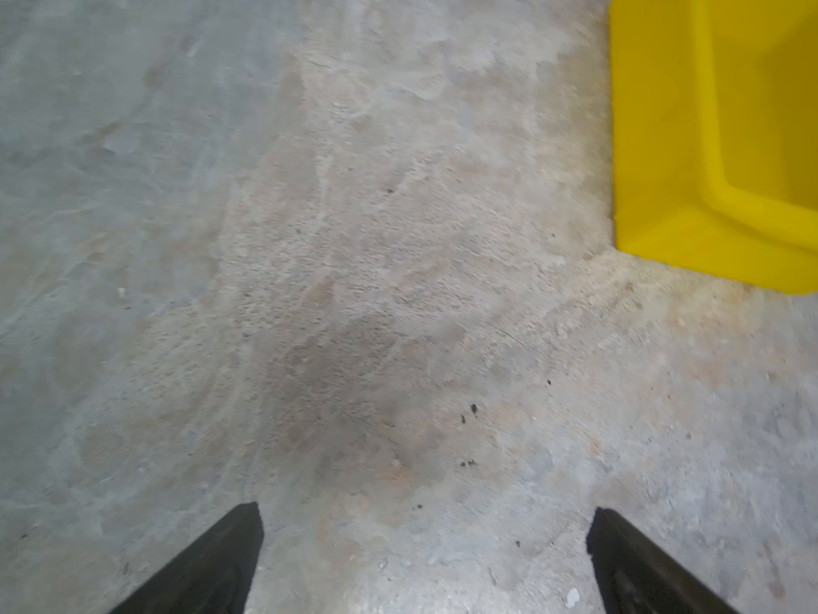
1. Along the tool's pointing axis, how far past the tip is the bin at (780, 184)?
about 23.0 centimeters
2. Is the bin left or right of the gripper, and by how much?
28.3 centimeters right
